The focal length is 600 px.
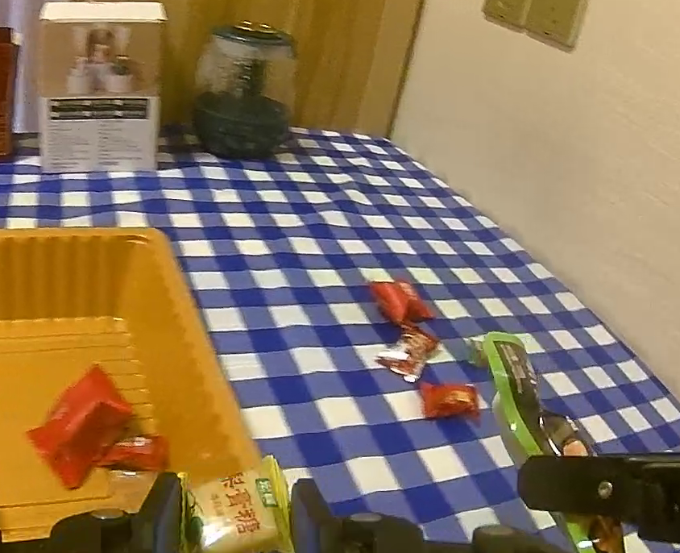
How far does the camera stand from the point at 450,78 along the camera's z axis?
0.822 m

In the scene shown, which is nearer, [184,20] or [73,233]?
[73,233]

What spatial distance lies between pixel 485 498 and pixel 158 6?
58.8cm

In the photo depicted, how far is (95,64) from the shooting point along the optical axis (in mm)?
571

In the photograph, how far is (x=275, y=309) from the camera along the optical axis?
488 mm

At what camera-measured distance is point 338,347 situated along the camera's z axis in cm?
46.5

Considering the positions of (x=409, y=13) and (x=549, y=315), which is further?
(x=409, y=13)

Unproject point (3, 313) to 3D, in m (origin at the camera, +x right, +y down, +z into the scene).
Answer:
(-0.245, 0.023, 0.391)

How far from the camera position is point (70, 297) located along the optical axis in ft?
1.359

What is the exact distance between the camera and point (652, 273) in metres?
0.558

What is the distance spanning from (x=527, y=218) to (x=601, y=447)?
1.141 feet

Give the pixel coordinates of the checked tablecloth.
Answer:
[304,221]

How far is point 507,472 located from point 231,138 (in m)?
0.510

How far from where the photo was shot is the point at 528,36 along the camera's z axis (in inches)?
26.94

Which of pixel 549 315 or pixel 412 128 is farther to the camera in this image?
pixel 412 128

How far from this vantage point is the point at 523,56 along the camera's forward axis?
694 millimetres

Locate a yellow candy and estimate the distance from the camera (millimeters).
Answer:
(234, 525), 132 millimeters

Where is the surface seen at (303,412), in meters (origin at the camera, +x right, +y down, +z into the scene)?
(-0.024, 0.090, 0.395)

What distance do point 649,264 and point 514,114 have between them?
26.4 centimetres
